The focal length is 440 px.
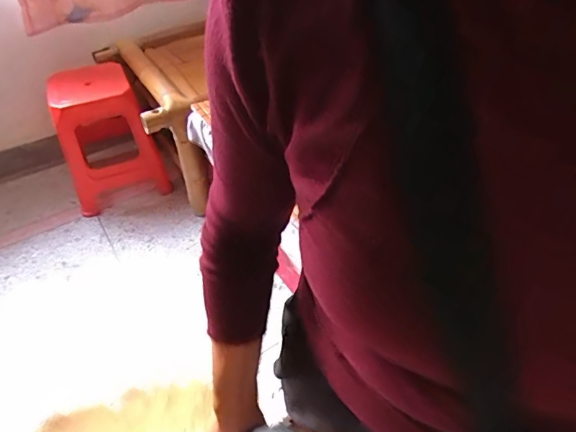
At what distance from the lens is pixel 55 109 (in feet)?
4.70

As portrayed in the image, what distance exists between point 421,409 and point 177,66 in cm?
155.7

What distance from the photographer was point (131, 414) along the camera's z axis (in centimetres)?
105.1

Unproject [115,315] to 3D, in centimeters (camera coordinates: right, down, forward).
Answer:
(-57.8, 33.2, 145.9)

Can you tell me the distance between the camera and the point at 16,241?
62.71 inches

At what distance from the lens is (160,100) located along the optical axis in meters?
1.44

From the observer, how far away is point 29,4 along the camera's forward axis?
1378 mm

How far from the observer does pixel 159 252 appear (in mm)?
1582

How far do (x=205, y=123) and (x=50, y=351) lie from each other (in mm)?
854

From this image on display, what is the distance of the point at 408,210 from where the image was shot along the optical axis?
0.21 m

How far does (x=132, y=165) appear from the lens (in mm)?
1693

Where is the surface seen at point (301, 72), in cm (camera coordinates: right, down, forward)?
(0.7, -7.1, 21.6)

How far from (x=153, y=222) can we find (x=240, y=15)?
151.7 cm

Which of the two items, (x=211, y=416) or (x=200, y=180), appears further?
(x=200, y=180)

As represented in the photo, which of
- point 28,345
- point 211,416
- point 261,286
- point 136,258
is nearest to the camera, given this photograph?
point 261,286

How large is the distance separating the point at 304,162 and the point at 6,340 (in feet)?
4.86

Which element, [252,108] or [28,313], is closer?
[252,108]

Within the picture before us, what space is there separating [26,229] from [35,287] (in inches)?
11.59

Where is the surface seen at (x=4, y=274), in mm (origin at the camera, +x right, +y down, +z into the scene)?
(-952, 195, 1467)

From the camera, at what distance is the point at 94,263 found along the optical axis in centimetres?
154.0

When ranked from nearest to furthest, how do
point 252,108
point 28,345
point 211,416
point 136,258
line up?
point 252,108
point 211,416
point 28,345
point 136,258

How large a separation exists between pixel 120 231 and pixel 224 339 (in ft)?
4.19

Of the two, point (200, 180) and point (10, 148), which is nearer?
point (200, 180)
